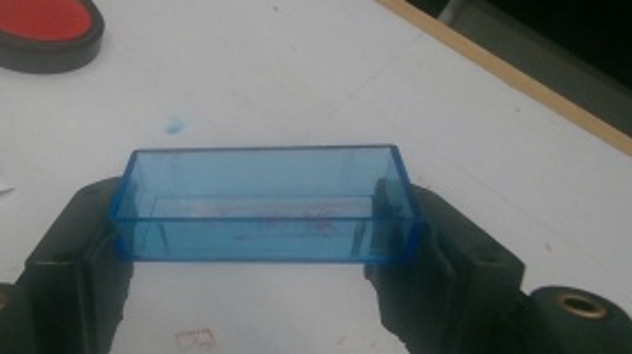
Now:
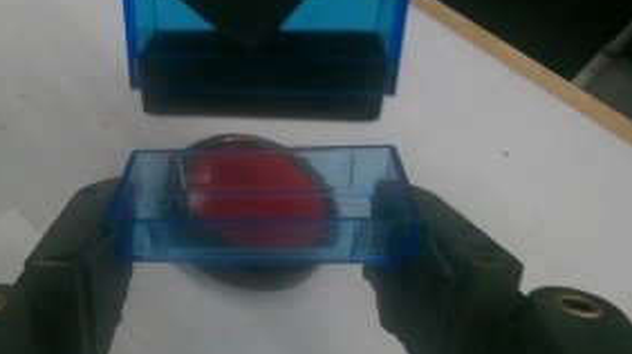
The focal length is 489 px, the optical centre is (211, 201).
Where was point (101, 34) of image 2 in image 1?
out of view
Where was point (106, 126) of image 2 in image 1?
out of view
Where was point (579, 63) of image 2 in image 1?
[443, 2]
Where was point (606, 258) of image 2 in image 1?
[337, 72]
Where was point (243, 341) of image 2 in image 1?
[15, 100]
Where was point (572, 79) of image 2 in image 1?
[439, 16]
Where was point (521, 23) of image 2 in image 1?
out of view
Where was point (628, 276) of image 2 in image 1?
[351, 82]
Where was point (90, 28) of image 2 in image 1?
out of view
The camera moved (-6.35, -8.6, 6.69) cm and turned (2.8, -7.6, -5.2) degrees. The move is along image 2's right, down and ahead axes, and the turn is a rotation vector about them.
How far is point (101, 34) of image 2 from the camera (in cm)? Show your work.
Same point in image 1: out of view, so can't triangulate
Depth ~ 25.2 cm
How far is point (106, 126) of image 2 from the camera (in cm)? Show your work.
Same point in image 1: out of view, so can't triangulate
Depth ~ 20.8 cm
